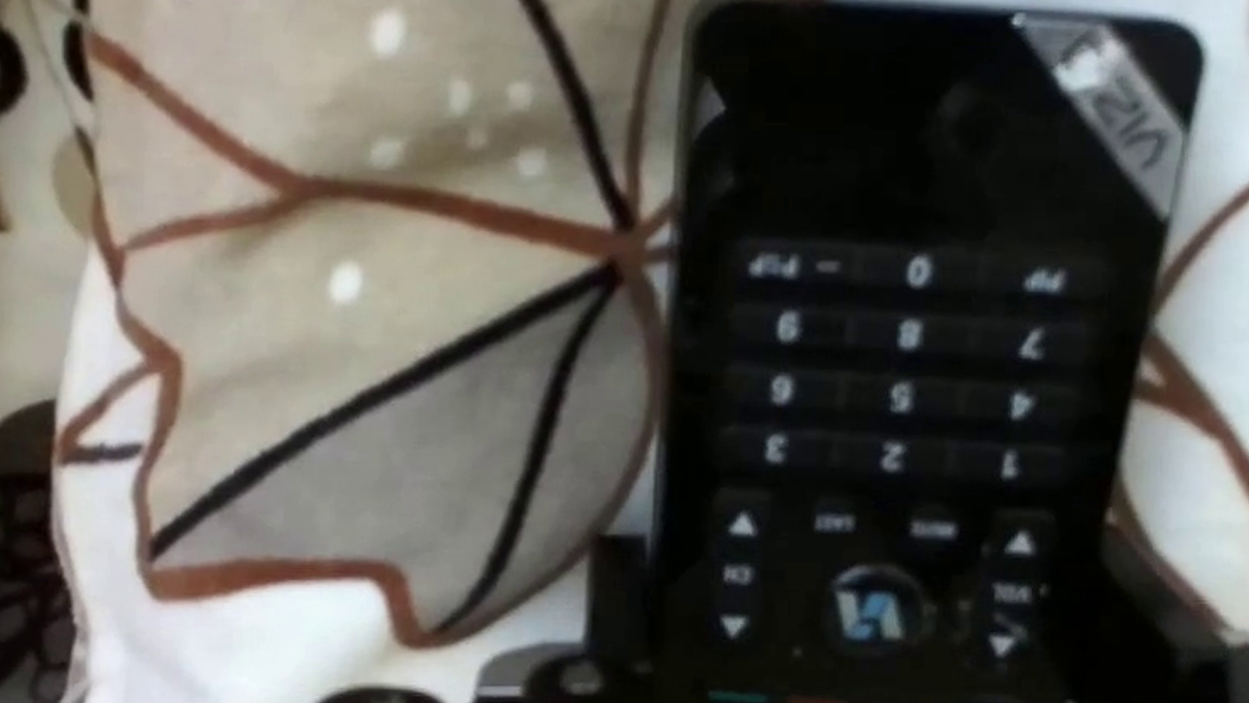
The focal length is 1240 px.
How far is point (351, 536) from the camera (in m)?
0.144
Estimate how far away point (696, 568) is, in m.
0.143
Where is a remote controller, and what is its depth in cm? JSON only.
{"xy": [931, 150], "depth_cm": 12.7}
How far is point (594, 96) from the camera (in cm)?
13.0
